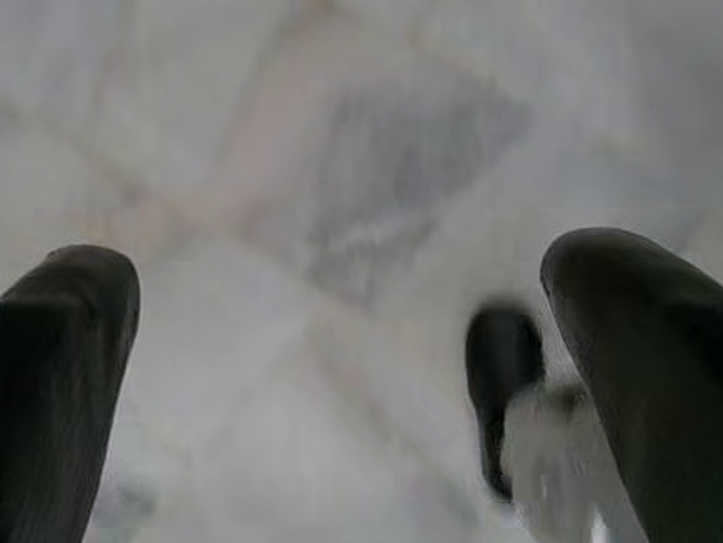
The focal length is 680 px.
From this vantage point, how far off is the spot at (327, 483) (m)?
About 0.684 meters
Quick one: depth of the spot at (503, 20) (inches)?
About 24.4 inches
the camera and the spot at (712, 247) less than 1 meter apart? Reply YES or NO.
YES
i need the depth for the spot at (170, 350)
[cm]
About 68.2 centimeters
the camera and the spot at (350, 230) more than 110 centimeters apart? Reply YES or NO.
NO
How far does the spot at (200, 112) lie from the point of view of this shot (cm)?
About 64.9 centimeters
